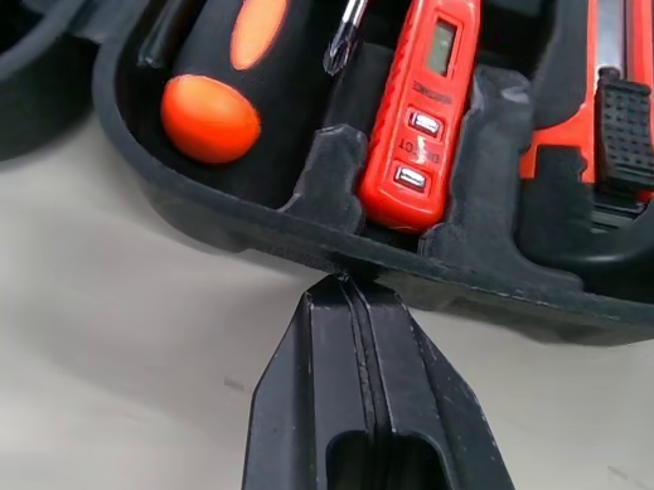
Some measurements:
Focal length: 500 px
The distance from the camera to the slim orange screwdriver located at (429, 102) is 11.1 cm.
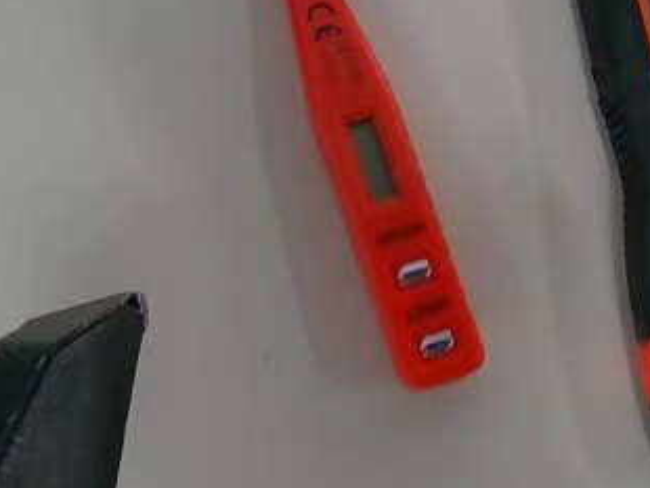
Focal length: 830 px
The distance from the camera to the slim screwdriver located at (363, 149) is 16.3 cm.
